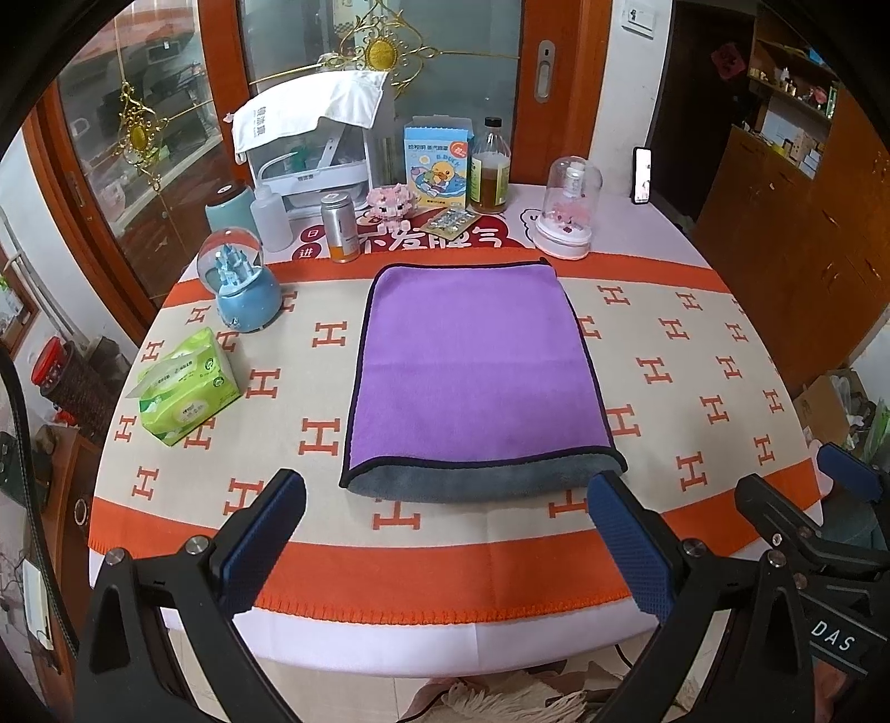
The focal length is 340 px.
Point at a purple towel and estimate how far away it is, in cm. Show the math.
Location: (477, 392)
Edges: (355, 385), (595, 379)
Apparent size = √((595 − 355)² + (385 − 379)²) = 240 px
Actual size ≈ 29.2 cm
Distance = focal length × actual size ÷ apparent size = 340 × 29.2 ÷ 240 = 41.4 cm
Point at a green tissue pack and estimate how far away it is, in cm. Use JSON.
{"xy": [193, 382], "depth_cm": 32.7}
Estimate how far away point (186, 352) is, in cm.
34.7
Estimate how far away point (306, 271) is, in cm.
52.3
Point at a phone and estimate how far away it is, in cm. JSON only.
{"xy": [641, 154], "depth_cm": 62.2}
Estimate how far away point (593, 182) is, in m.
0.441
